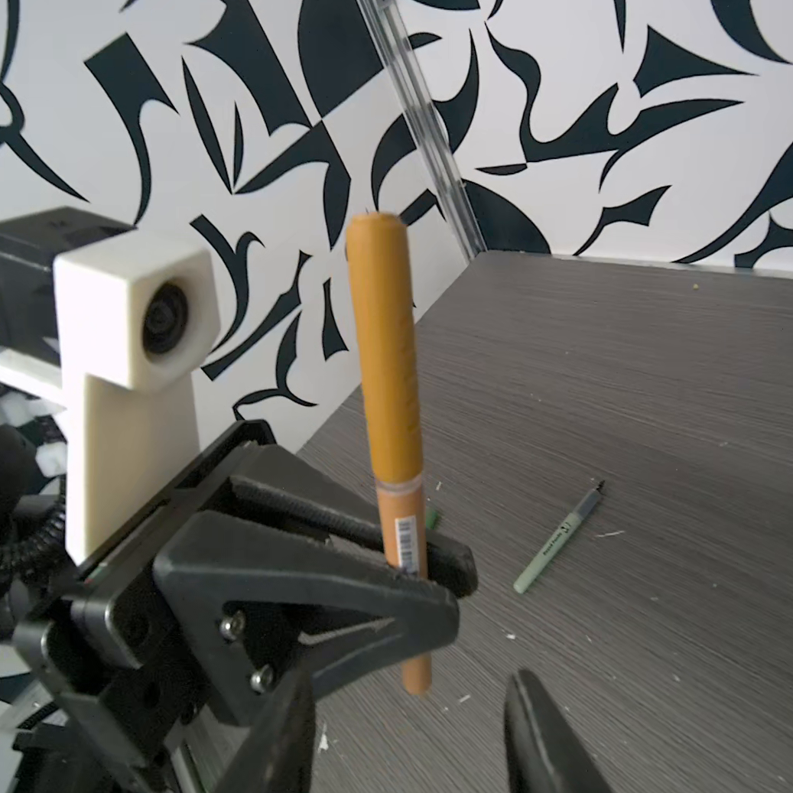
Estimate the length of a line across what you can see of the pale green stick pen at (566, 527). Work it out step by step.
Actual size ≈ 12.2 cm
Edge pixels: (516, 590), (604, 482)
Apparent size = √((604 - 516)² + (590 - 482)²) = 139 px
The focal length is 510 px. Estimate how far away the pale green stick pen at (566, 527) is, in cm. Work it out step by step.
Distance = focal length × actual size / apparent size = 510 × 12.2 / 139 = 44.8 cm
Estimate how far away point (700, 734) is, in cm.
32.5
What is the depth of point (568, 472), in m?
0.499
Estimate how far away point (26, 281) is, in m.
0.119
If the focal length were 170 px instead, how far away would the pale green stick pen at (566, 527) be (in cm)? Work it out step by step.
Distance = focal length × actual size / apparent size = 170 × 12.2 / 139 = 14.9 cm
